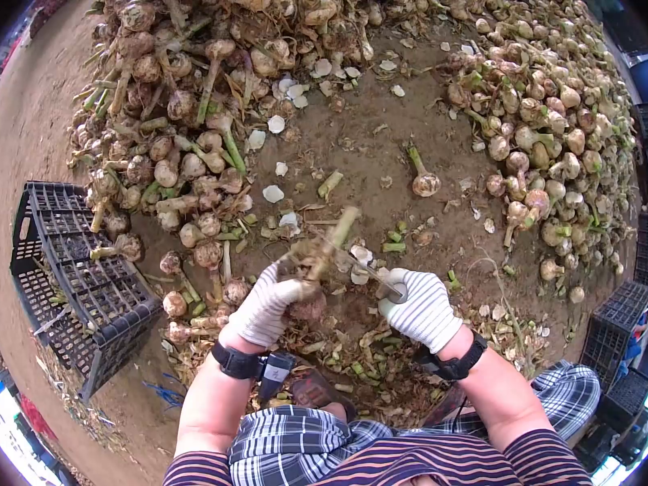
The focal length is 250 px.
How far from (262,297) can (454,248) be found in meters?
0.390

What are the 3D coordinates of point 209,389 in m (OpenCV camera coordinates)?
(-0.139, 0.177, 0.243)

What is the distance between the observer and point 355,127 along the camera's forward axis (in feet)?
1.414

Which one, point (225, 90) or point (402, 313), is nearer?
point (402, 313)

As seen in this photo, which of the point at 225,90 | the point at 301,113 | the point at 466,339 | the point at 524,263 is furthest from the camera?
the point at 524,263

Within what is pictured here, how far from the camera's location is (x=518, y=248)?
1.532 feet

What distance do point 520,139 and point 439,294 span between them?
396 millimetres

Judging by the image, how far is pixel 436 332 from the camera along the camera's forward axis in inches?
10.15

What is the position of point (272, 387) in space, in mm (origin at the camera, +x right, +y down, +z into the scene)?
(-65, 181, 273)

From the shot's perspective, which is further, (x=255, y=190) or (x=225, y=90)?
(x=255, y=190)

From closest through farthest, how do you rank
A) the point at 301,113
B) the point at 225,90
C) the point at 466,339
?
the point at 466,339 → the point at 225,90 → the point at 301,113

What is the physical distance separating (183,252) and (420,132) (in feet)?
1.733

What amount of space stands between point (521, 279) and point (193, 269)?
75.8 cm

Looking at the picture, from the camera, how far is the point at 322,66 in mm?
380

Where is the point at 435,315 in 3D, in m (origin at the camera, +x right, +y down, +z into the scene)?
(0.131, 0.084, 0.264)

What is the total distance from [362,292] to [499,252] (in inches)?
12.96

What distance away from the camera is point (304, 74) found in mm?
404

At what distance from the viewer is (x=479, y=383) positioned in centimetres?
22.7

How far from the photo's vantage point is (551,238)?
42.1 centimetres

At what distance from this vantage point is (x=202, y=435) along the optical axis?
0.206 metres

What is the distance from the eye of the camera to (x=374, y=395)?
49.1 centimetres

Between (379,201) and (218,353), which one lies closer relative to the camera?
(218,353)

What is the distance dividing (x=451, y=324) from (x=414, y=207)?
0.815 ft
